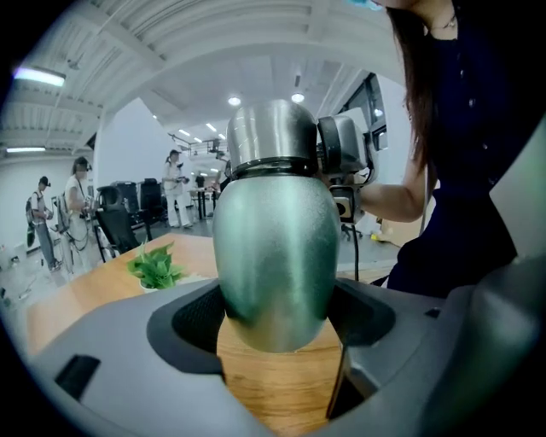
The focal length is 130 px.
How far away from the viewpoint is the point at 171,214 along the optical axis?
2.592m

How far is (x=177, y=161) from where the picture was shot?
2114mm

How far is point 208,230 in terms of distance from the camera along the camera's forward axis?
265.2cm

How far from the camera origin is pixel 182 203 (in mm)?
2513

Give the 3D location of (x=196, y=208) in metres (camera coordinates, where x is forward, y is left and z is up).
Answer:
(3.633, 2.422, 0.255)

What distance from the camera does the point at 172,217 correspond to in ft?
8.584

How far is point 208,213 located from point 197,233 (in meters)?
1.455

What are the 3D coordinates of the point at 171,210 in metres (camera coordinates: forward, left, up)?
(2.574, 2.430, 0.154)

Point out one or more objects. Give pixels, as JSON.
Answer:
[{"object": "travel cup", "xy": [275, 248]}]

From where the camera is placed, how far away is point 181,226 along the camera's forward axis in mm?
2659

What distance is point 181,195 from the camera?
2.473m

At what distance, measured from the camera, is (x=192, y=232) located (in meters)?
2.390
